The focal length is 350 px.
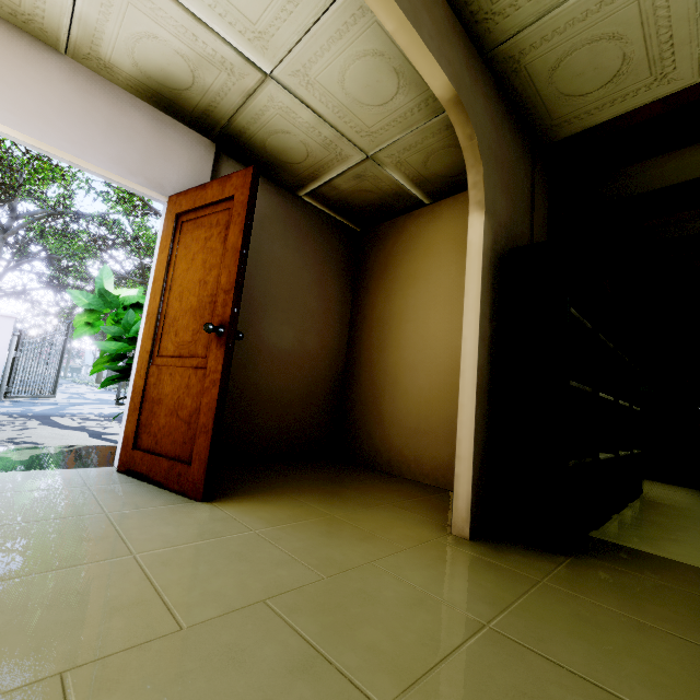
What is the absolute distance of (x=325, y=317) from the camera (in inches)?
155

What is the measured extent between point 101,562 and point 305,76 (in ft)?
9.43

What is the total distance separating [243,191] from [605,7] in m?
2.21

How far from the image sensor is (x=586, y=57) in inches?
82.0

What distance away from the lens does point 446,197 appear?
3.49 meters

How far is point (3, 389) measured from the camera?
33.8 ft

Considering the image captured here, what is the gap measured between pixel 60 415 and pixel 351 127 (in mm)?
9495

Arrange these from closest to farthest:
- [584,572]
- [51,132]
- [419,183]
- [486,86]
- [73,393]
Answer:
1. [584,572]
2. [486,86]
3. [51,132]
4. [419,183]
5. [73,393]

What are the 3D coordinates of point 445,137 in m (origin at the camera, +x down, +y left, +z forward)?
(-1.67, -0.75, 2.75)

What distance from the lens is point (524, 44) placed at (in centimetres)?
205

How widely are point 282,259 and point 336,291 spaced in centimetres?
77

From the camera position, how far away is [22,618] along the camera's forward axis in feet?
3.02

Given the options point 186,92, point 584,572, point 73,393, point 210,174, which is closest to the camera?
point 584,572

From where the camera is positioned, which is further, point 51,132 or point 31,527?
point 51,132

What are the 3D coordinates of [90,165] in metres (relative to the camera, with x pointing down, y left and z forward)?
(-1.30, 1.83, 2.47)

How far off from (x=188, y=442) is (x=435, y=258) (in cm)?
270

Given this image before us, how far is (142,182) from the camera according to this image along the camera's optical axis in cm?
267

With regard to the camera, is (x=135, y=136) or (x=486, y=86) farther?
(x=135, y=136)

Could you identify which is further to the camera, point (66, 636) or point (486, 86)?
point (486, 86)

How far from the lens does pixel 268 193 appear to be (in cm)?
349

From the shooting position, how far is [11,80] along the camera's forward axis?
2.18 m

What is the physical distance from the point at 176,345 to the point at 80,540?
131cm

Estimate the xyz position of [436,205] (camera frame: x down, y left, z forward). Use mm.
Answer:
(-1477, -886, 3566)
